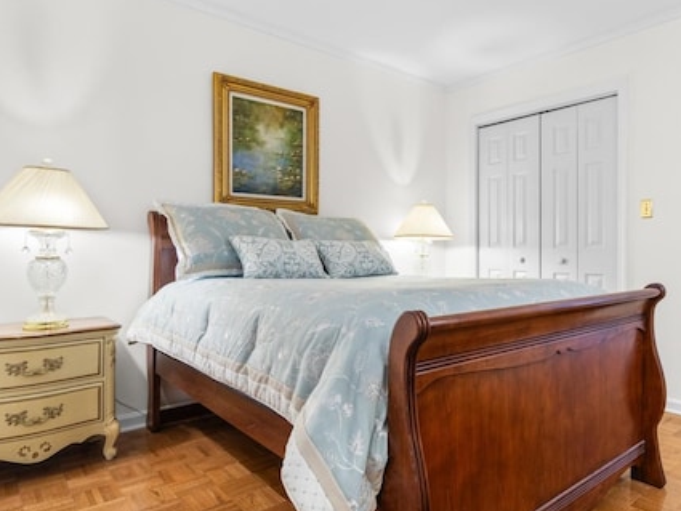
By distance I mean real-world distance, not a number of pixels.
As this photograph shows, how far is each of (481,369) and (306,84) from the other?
8.87 ft

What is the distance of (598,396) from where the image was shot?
5.32 ft

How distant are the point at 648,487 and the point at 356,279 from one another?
1591 millimetres

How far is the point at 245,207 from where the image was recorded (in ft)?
9.49

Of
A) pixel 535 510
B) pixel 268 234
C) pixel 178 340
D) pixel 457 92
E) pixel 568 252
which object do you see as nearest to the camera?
pixel 535 510

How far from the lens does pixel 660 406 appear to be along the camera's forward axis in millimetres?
1797

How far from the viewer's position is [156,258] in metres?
2.78

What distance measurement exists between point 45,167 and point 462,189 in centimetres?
297

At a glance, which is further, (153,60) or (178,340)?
(153,60)

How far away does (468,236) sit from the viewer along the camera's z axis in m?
4.07

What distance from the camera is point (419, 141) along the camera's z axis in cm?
409

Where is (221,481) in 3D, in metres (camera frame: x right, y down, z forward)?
(-0.47, 0.93, 2.10)

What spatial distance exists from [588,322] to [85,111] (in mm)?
2578

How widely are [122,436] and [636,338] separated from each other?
99.7 inches

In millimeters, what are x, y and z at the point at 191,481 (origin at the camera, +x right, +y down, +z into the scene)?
(-597, 929, 2118)

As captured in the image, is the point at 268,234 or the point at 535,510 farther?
the point at 268,234

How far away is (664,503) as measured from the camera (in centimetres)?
167

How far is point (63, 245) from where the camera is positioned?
262 cm

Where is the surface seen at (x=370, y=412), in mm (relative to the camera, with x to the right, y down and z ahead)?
(75, 360, 1121)

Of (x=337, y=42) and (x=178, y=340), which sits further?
(x=337, y=42)

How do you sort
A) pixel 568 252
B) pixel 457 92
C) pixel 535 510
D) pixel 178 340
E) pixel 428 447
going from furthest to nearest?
pixel 457 92
pixel 568 252
pixel 178 340
pixel 535 510
pixel 428 447

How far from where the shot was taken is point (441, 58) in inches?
143

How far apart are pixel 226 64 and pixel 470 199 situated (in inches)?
85.1
